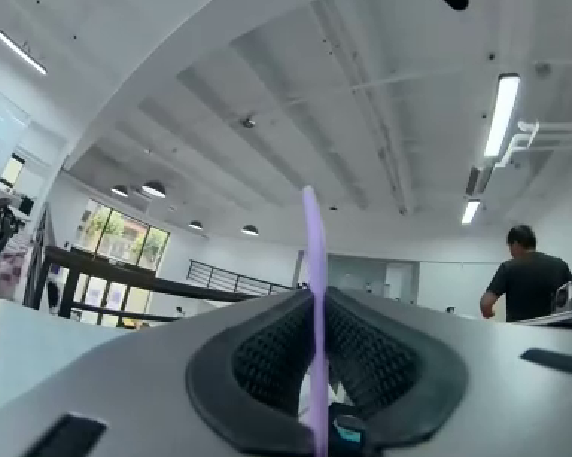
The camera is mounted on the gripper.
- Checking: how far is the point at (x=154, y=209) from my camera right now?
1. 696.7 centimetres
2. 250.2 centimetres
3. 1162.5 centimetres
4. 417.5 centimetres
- 1
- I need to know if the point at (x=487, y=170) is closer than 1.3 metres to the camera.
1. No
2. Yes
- 1
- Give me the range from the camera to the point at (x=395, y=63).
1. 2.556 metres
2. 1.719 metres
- 2
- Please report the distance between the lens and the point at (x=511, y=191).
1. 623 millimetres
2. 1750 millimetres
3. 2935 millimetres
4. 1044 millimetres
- 3
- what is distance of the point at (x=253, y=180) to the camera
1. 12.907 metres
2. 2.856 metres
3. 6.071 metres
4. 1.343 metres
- 3
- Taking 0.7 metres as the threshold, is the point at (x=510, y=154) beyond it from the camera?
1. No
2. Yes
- 2
